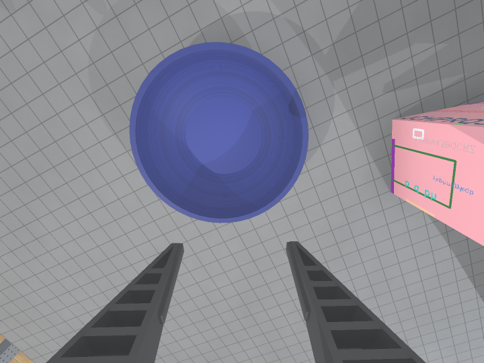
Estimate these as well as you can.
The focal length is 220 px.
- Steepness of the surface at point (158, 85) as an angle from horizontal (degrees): 72
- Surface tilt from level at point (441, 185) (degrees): 90
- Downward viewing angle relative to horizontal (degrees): 71
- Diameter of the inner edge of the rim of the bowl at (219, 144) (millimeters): 134
